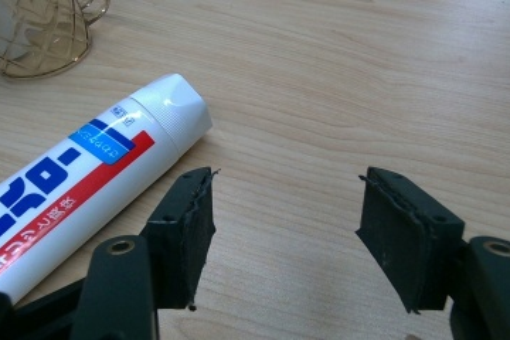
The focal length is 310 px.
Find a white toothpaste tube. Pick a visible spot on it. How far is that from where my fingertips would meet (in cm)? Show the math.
Where the fingertips would meet: pixel (285, 187), depth ≈ 11.2 cm
White toothpaste tube: pixel (36, 217), depth ≈ 12.1 cm
Ahead = object depth - fingertip depth = 12.1 - 11.2 = 0.9 cm
Right of the fingertips ≈ -9.8 cm
Down from the fingertips ≈ 1.2 cm
Distance = sqrt(ahead^2 + right^2 + down^2) = sqrt(0.9^2 + (-9.8)^2 + 1.2^2) = 9.9 cm
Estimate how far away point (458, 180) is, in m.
0.164
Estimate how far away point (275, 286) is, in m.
0.133
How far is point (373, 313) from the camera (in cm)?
12.7
